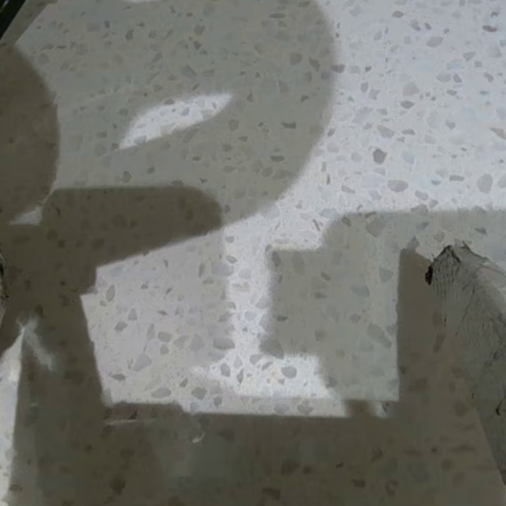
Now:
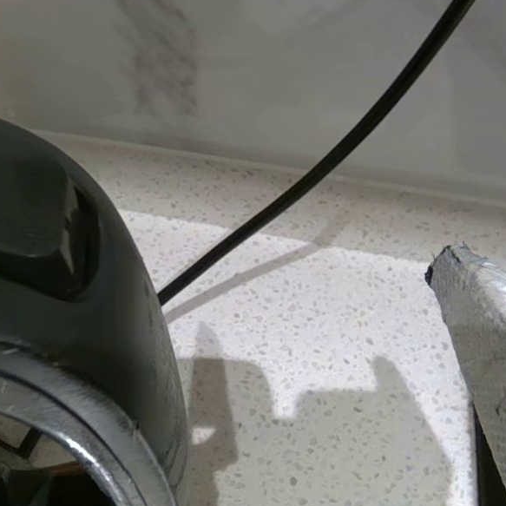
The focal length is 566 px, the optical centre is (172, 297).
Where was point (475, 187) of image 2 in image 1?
out of view
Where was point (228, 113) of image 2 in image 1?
out of view
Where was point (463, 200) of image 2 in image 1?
out of view
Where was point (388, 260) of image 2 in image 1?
out of view
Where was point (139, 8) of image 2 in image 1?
out of view
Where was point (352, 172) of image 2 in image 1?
out of view
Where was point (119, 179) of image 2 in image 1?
out of view
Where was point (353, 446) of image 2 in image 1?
[491, 78]
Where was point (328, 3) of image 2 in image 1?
out of view
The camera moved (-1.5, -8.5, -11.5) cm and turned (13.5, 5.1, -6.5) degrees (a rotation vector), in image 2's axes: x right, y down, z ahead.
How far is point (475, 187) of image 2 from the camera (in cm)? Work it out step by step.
Match in image 1: out of view, so can't triangulate
Estimated depth ≈ 30.3 cm
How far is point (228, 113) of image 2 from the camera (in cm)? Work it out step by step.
Match in image 1: out of view, so can't triangulate
Estimated depth ≈ 29.7 cm
